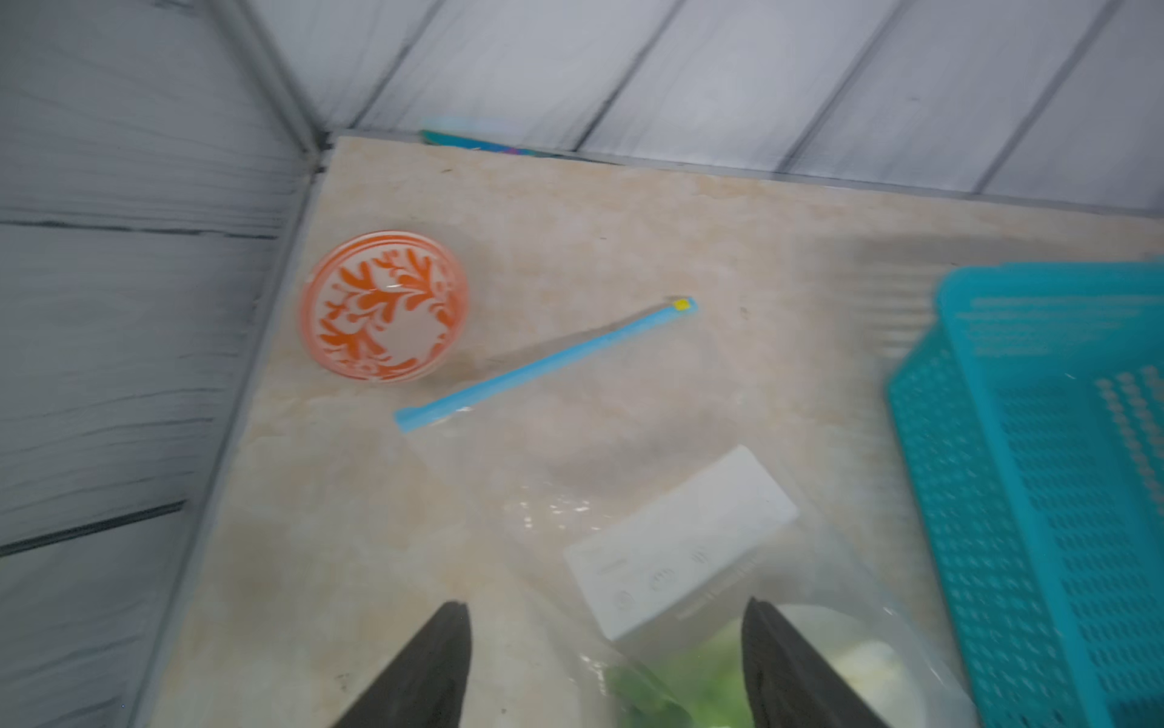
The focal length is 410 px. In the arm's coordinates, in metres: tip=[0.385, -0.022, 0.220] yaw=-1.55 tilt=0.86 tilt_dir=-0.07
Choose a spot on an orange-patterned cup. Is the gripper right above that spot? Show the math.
Orange-patterned cup: at (384, 305)
Where the gripper would land: (568, 579)
Gap right in the picture ≈ -0.153 m
Gap up in the picture ≈ 0.190 m
Picture right, in the arm's axes = (cos(yaw), sin(yaw)) = (cos(-1.55), sin(-1.55)) = (0.021, -1.000)
Picture up, in the arm's axes = (-sin(yaw), cos(yaw)) = (1.000, 0.021)
Move = gap right * picture right + gap up * picture up = -0.153 * (0.021, -1.000) + 0.190 * (1.000, 0.021) = (0.187, 0.157) m
Target = tip + move = (0.385, -0.022) + (0.187, 0.157) = (0.572, 0.135) m
Length of the move = sqrt(0.187^2 + 0.157^2) = 0.244 m
Lined up (within 0.02 m)? 0.244 >= 0.02, so no
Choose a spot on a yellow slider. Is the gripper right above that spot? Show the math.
Yellow slider: at (681, 305)
Where the gripper would land: (568, 579)
Gap right in the picture ≈ 0.097 m
Gap up in the picture ≈ 0.210 m
Picture right, in the arm's axes = (cos(yaw), sin(yaw)) = (cos(-1.55), sin(-1.55)) = (0.021, -1.000)
Picture up, in the arm's axes = (-sin(yaw), cos(yaw)) = (1.000, 0.021)
Move = gap right * picture right + gap up * picture up = 0.097 * (0.021, -1.000) + 0.210 * (1.000, 0.021) = (0.212, -0.093) m
Target = tip + move = (0.385, -0.022) + (0.212, -0.093) = (0.597, -0.115) m
Length of the move = sqrt(0.212^2 + (-0.093)^2) = 0.232 m
Lined up (within 0.02 m)? 0.232 >= 0.02, so no
